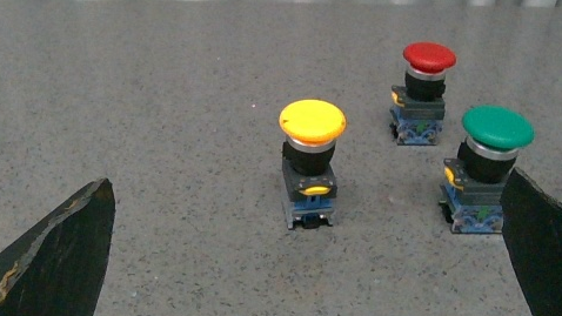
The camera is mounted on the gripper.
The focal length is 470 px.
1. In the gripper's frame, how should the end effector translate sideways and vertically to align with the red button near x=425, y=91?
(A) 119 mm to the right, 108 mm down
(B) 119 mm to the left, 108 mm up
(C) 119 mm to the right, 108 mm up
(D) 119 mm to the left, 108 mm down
A
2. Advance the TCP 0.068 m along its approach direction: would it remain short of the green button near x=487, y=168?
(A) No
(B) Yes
B
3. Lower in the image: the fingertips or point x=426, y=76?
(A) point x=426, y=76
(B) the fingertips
B
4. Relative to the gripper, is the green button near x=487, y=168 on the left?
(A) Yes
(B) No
B
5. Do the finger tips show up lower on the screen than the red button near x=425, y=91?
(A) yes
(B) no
A
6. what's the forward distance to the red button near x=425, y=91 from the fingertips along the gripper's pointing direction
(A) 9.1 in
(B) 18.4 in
A
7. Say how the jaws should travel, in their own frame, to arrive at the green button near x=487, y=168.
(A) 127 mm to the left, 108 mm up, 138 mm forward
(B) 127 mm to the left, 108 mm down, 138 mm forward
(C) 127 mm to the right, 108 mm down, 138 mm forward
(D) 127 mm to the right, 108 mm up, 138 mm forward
C
